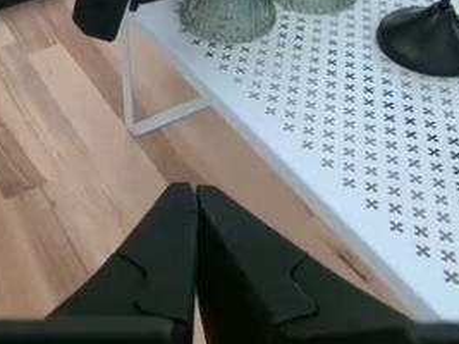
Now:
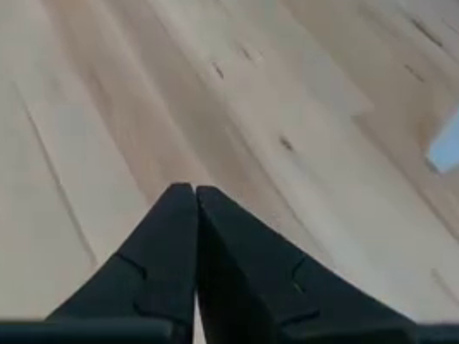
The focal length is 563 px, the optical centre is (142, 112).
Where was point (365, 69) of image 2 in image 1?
hidden
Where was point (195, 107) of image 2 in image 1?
out of view
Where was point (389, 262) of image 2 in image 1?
out of view
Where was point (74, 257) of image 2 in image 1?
out of view
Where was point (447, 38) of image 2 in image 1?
[373, 273]
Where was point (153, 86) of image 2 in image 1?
out of view
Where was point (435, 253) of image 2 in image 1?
out of view
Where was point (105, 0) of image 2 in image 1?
[31, 244]
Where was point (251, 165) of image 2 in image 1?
out of view
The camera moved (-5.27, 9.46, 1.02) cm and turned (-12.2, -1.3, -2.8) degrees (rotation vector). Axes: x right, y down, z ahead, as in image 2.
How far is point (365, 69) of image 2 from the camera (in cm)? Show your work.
Match in image 1: hidden, so can't triangulate
Estimated depth ≈ 41.1 cm
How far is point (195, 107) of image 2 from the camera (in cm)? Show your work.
Match in image 1: out of view, so can't triangulate
Estimated depth ≈ 39.6 cm
